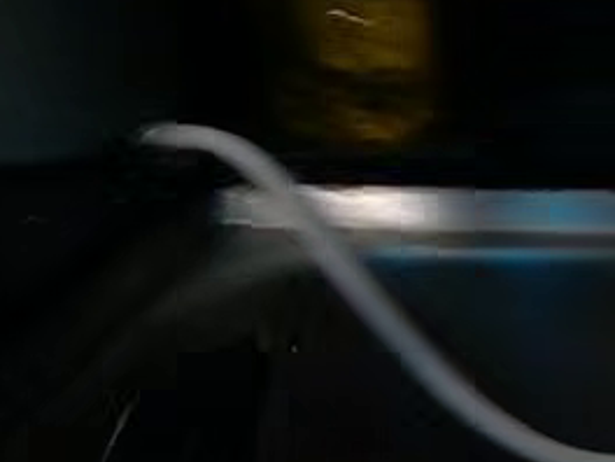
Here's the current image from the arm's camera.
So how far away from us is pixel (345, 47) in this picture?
41.9 centimetres.
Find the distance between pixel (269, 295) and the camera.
38.7 centimetres.
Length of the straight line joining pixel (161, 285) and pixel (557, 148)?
16.9 centimetres.
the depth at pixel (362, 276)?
37.9 centimetres.
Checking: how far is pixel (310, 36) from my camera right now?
42.5 centimetres.
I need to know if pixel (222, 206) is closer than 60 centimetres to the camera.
Yes.
